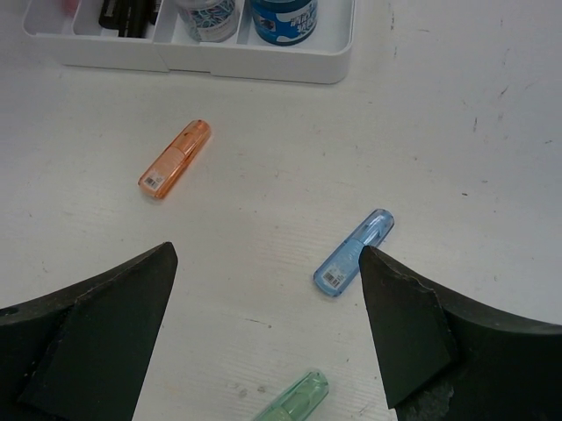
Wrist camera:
teleop check: sideways distance from claw to the white tray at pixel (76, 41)?
Options: 188mm left | 188mm right
Answer: 188mm left
Which way is the blue highlighter at pixel (338, 271) from the gripper, left or right?
Options: right | left
Answer: right
With 100mm more along my pointing direction, would I still be short of the blue highlighter at pixel (338, 271)?
Options: Yes | No
Answer: No
Looking at this photo, what's the depth of the white tray?
Options: 967mm | 557mm | 321mm
Answer: 321mm
